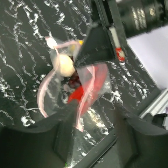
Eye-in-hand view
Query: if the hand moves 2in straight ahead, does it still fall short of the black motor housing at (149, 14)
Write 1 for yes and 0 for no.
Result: 1
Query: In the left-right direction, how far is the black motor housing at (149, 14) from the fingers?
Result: In the left-right direction, the black motor housing at (149, 14) is displaced from the claw by 7.1cm right.
